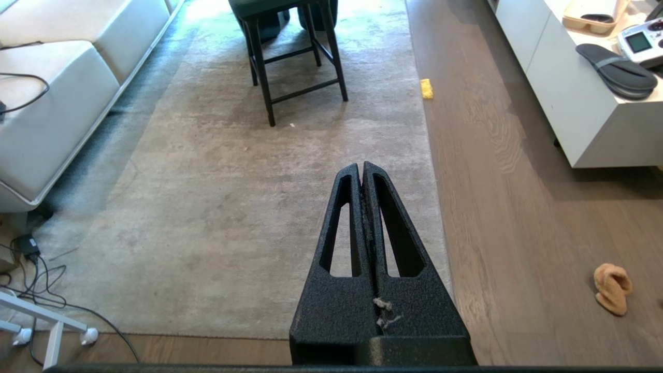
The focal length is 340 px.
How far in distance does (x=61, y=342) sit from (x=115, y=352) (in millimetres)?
215

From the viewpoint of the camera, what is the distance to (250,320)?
1.106 m

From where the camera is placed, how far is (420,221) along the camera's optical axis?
1.260 metres

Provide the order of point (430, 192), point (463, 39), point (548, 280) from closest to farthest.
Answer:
1. point (548, 280)
2. point (430, 192)
3. point (463, 39)

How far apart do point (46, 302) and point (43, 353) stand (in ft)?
0.584

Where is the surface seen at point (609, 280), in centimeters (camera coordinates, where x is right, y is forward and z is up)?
(84.2, 100.7, -27.0)

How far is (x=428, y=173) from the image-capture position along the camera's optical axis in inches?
55.09

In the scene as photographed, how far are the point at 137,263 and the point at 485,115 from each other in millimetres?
1635

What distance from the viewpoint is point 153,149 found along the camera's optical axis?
165.7 centimetres

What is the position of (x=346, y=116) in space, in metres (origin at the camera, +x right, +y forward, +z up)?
(0.075, 1.668, 0.373)

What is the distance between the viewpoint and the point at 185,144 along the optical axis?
1660 mm

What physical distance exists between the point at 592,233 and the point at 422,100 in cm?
92.0

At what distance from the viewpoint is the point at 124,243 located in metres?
1.339

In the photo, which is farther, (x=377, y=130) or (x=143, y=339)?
(x=377, y=130)

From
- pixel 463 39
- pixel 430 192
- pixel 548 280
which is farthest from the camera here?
pixel 463 39

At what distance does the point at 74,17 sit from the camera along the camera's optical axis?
5.732 feet

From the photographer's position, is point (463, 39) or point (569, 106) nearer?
point (569, 106)

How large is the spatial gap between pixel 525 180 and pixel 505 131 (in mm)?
285

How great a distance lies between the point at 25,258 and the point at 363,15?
228.5 cm

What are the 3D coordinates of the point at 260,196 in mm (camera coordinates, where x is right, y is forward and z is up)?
(-300, 1416, -19)

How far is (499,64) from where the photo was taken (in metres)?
1.813

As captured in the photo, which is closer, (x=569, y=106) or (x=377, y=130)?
(x=569, y=106)

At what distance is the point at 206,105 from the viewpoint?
6.012ft
